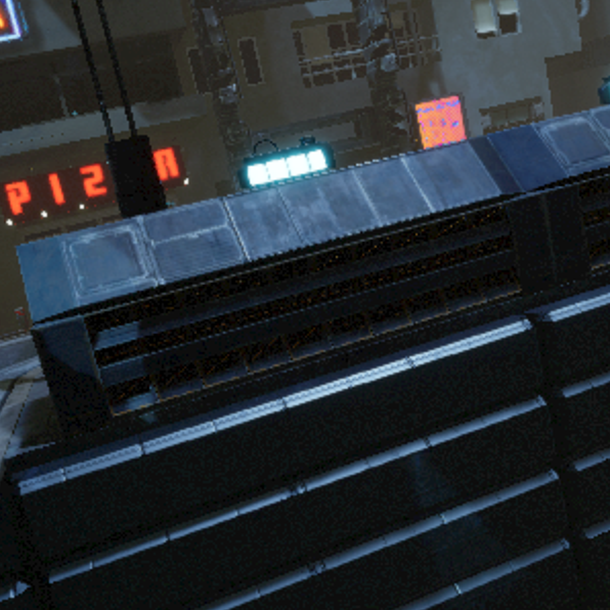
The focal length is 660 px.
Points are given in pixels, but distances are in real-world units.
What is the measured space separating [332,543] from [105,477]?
2561mm

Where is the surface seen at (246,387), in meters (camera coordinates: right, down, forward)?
(-0.64, 0.90, 7.07)

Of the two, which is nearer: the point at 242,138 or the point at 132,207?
the point at 132,207

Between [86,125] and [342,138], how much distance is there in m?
8.02

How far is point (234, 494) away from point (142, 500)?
0.95m

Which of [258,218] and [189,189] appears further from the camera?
[189,189]

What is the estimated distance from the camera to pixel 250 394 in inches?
279

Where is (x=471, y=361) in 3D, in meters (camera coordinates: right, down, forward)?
(1.86, 0.63, 7.42)

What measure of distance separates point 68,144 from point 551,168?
36.3 feet

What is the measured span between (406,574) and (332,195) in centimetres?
440

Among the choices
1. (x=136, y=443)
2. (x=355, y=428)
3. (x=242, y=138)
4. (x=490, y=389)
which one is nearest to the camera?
(x=136, y=443)

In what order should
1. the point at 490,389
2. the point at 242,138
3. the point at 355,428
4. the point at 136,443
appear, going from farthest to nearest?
the point at 242,138
the point at 490,389
the point at 355,428
the point at 136,443

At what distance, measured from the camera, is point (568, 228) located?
816 centimetres

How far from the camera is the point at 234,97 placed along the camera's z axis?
54.4 feet

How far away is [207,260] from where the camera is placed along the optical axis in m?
6.98

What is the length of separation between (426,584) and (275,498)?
7.13ft

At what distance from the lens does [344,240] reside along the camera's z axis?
7.38 metres

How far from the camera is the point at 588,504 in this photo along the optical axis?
8.15 m

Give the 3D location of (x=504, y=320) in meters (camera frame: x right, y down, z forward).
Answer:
(2.36, 0.18, 7.88)

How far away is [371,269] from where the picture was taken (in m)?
7.43

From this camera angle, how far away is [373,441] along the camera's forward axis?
7.14m

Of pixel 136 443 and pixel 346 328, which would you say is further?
pixel 346 328

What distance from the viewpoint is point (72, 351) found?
21.2 feet
